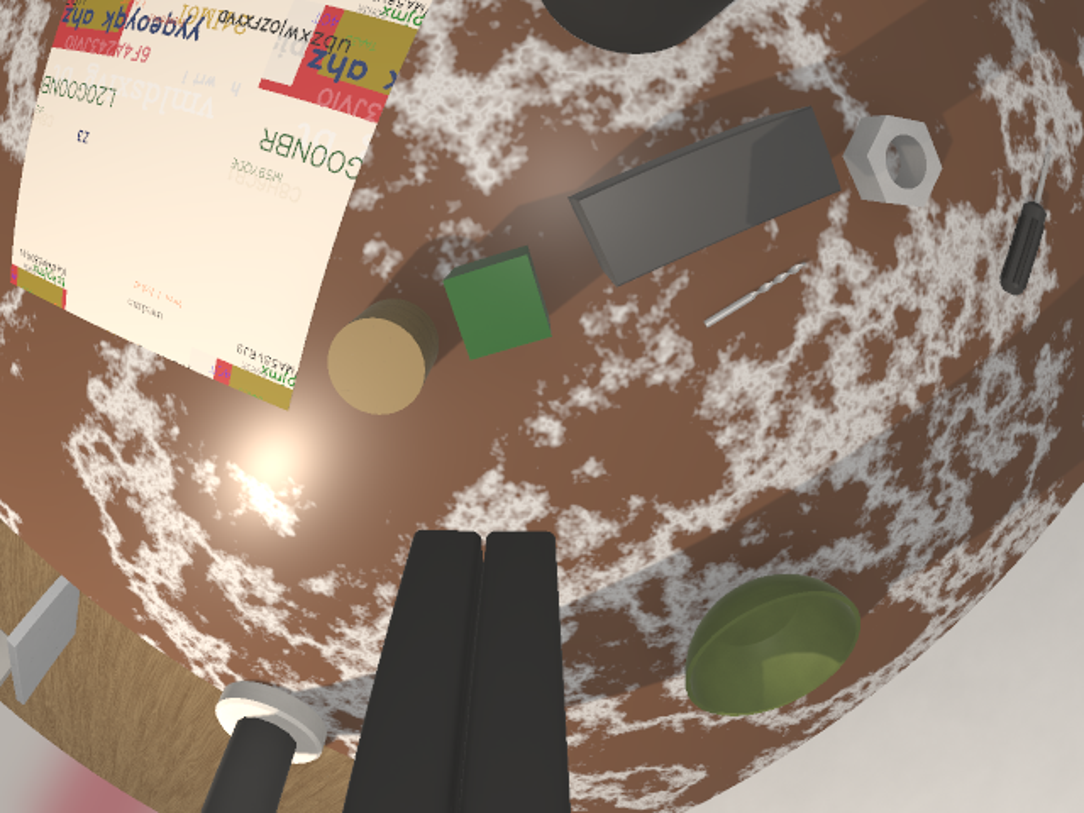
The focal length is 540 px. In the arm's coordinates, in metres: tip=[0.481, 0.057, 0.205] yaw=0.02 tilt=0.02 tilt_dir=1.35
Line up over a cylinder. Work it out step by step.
Cylinder: pixel (383, 356)
Spot straight below the gripper: (508, 366)
Gap right in the picture ≈ -0.045 m
Gap up in the picture ≈ 0.016 m
Picture right, in the arm's axes = (cos(yaw), sin(yaw)) = (cos(0.02), sin(0.02)) = (1.000, 0.020)
Picture up, in the arm's axes = (-sin(yaw), cos(yaw)) = (-0.020, 1.000)
Move = gap right × picture right + gap up × picture up = -0.045 × (1.000, 0.020) + 0.016 × (-0.020, 1.000) = (-0.045, 0.015) m
New position = tip + move = (0.481, 0.057) + (-0.045, 0.015) = (0.436, 0.072) m
Distance to move = √((-0.045)² + 0.015²) = 0.047 m
Already lined up (within 0.02 m)? 0.047 ≥ 0.02, so no
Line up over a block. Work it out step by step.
Block: pixel (705, 193)
Spot straight below the gripper: (508, 366)
Gap right in the picture ≈ 0.069 m
Gap up in the picture ≈ 0.077 m
Picture right, in the arm's axes = (cos(yaw), sin(yaw)) = (cos(0.02), sin(0.02)) = (1.000, 0.020)
Picture up, in the arm's axes = (-sin(yaw), cos(yaw)) = (-0.020, 1.000)
Move = gap right × picture right + gap up × picture up = 0.069 × (1.000, 0.020) + 0.077 × (-0.020, 1.000) = (0.067, 0.078) m
New position = tip + move = (0.481, 0.057) + (0.067, 0.078) = (0.548, 0.135) m
Distance to move = √(0.067² + 0.078²) = 0.103 m
Already lined up (within 0.02 m)? 0.103 ≥ 0.02, so no
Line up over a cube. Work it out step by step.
Cube: pixel (498, 302)
Spot straight below the gripper: (508, 366)
Gap right in the picture ≈ -0.001 m
Gap up in the picture ≈ 0.035 m
Picture right, in the arm's axes = (cos(yaw), sin(yaw)) = (cos(0.02), sin(0.02)) = (1.000, 0.020)
Picture up, in the arm's axes = (-sin(yaw), cos(yaw)) = (-0.020, 1.000)
Move = gap right × picture right + gap up × picture up = -0.001 × (1.000, 0.020) + 0.035 × (-0.020, 1.000) = (-0.002, 0.035) m
New position = tip + move = (0.481, 0.057) + (-0.002, 0.035) = (0.479, 0.092) m
Distance to move = √((-0.002)² + 0.035²) = 0.035 m
Already lined up (within 0.02 m)? 0.035 ≥ 0.02, so no
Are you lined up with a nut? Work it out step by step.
Nut: pixel (910, 153)
Spot straight below the gripper: (508, 366)
Gap right in the picture ≈ 0.180 m
Gap up in the picture ≈ 0.108 m
Picture right, in the arm's axes = (cos(yaw), sin(yaw)) = (cos(0.02), sin(0.02)) = (1.000, 0.020)
Picture up, in the arm's axes = (-sin(yaw), cos(yaw)) = (-0.020, 1.000)
Move = gap right × picture right + gap up × picture up = 0.180 × (1.000, 0.020) + 0.108 × (-0.020, 1.000) = (0.178, 0.112) m
New position = tip + move = (0.481, 0.057) + (0.178, 0.112) = (0.659, 0.169) m
Distance to move = √(0.178² + 0.112²) = 0.210 m
Lined up (within 0.02 m)? 0.210 ≥ 0.02, so no
